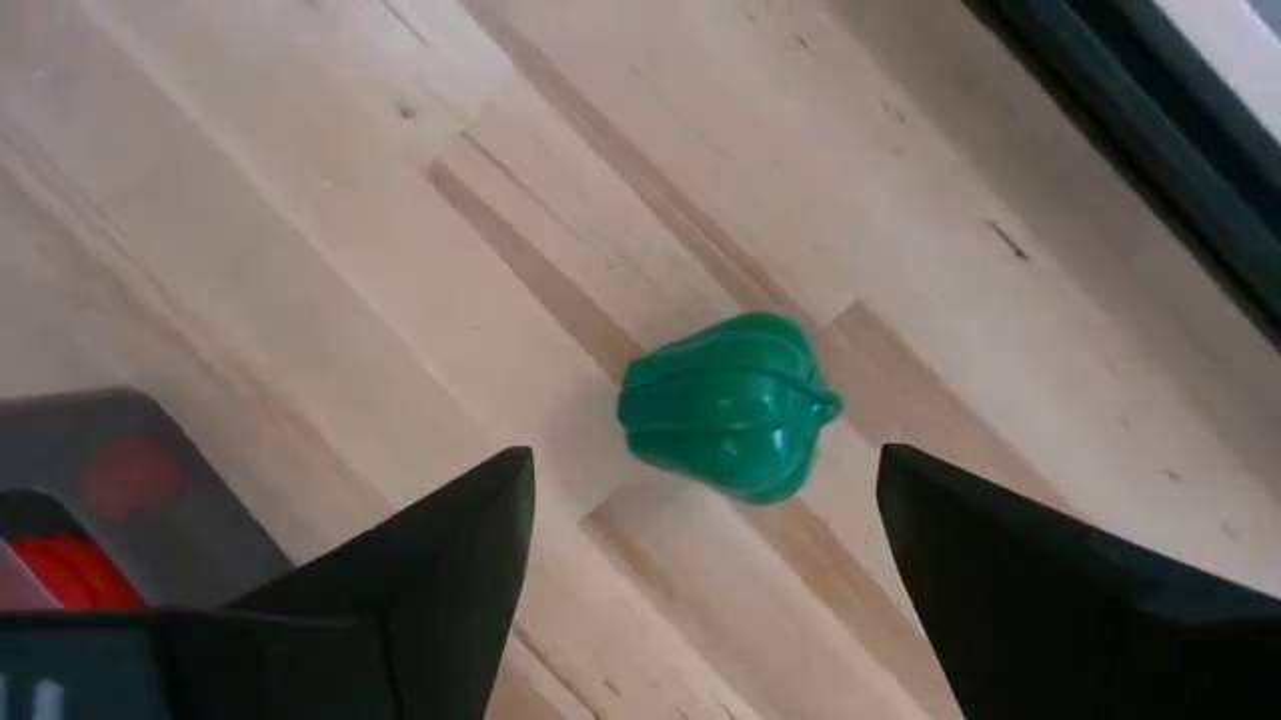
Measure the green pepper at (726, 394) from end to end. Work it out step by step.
True span ~ 4.9 cm
Endpoints: (640, 360), (817, 430)
Span in pixels = sqrt((817 - 640)**2 + (430 - 360)**2) = 190 px
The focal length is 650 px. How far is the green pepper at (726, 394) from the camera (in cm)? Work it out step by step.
Distance = focal length * true span / span in pixels = 650 * 4.9 / 190 = 16.8 cm
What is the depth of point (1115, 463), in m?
0.182
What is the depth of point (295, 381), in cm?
21.9
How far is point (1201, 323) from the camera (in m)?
0.172
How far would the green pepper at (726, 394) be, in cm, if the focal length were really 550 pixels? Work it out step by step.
Distance = focal length * true span / span in pixels = 550 * 4.9 / 190 = 14.2 cm
